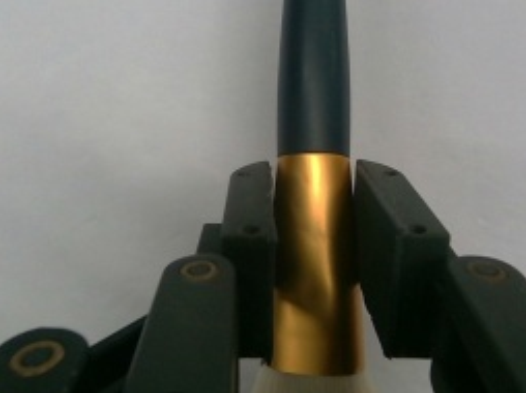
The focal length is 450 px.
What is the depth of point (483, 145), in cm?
13.9
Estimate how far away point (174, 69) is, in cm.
14.9
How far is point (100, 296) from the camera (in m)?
0.14
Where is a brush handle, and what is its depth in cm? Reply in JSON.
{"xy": [311, 79], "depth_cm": 9.5}
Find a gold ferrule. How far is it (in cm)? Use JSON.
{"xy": [317, 340], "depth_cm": 8.5}
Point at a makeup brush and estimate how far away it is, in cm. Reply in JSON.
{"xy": [311, 391], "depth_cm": 8.3}
